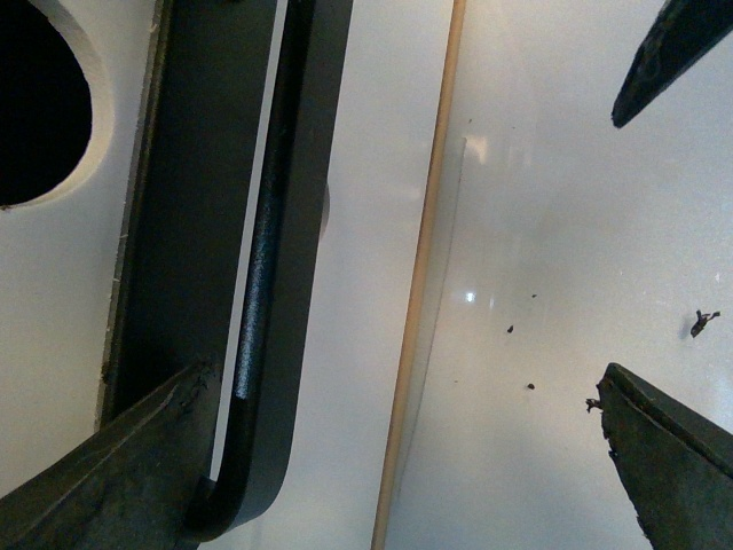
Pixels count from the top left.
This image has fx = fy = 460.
**Question:** Which is further into the scene, the table seen at 550,229 or the spot at 273,134?
(A) the spot at 273,134
(B) the table seen at 550,229
**Answer:** B

**Question:** From the camera's viewpoint, is the spot at 638,147 closer in than the bar handle seen at 258,265?
(A) No
(B) Yes
**Answer:** A

**Question:** Need depth of the spot at 276,423 from the camera.
(A) 3.4 inches
(B) 1.6 inches
(C) 0.8 inches
**Answer:** A

**Question:** Depth reading at the spot at 609,425?
(A) 1.6 inches
(B) 2.5 inches
(C) 3.8 inches
(D) 1.0 inches
**Answer:** C

**Question:** Farther one, the spot at 60,95 or the spot at 514,370?
(A) the spot at 60,95
(B) the spot at 514,370
**Answer:** B

**Question:** what is distance of the spot at 459,218 to the camera
(A) 31.8 inches
(B) 9.6 inches
(C) 17.5 inches
**Answer:** B

**Question:** How far are the bar handle seen at 258,265 and the table seen at 550,229 from each other?
(A) 7.0 inches
(B) 4.1 inches
(C) 2.4 inches
(D) 11.9 inches
**Answer:** A

